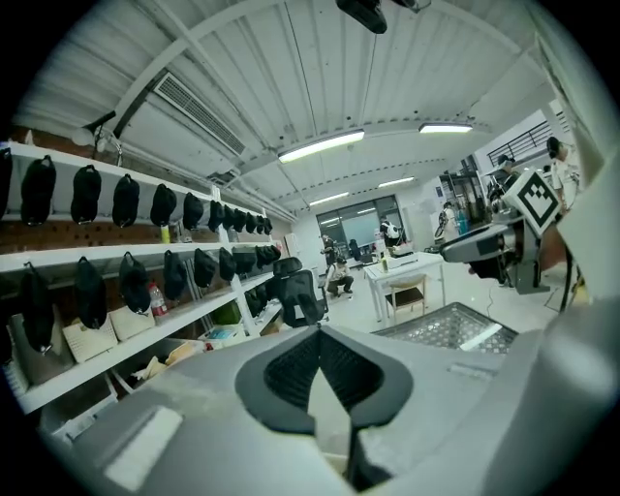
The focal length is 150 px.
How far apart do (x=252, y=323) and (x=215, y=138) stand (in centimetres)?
187.3

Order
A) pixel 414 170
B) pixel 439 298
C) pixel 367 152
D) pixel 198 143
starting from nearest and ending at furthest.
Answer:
pixel 198 143, pixel 439 298, pixel 367 152, pixel 414 170

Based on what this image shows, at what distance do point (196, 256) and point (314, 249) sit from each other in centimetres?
399.6

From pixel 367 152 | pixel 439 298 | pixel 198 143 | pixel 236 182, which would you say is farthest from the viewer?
pixel 367 152

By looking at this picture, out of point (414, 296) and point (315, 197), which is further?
point (315, 197)

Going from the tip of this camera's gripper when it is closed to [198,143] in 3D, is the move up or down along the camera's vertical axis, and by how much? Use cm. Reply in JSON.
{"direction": "up", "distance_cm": 115.7}

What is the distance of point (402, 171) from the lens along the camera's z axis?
3.400 m

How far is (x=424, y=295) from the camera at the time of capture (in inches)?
48.52

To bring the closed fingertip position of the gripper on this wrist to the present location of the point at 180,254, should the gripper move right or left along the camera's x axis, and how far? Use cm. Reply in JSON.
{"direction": "left", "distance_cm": 88.9}

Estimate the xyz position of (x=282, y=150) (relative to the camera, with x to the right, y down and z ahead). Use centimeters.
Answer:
(-48.3, -161.6, 201.1)

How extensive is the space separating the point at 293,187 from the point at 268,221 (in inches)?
76.60

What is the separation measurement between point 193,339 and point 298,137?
112.34 inches

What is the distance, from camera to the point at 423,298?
48.30 inches

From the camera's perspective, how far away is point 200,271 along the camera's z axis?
0.775m

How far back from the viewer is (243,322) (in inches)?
44.73

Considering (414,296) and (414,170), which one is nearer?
(414,296)

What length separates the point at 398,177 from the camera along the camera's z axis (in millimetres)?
3509

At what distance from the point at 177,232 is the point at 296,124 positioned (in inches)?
76.94

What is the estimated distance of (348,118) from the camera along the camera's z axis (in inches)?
62.92

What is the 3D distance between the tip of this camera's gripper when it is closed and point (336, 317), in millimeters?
2364

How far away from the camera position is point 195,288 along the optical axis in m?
1.248

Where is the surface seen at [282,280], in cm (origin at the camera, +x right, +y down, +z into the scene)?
(-31.7, 29.4, 148.1)

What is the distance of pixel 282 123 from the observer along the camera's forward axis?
149.5 cm

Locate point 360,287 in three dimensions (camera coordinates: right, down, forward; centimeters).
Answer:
(110.3, 80.7, 321.0)

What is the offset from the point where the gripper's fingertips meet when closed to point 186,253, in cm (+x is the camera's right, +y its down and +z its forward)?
(-86.7, -4.6, 69.8)

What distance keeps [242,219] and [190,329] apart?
1.240m
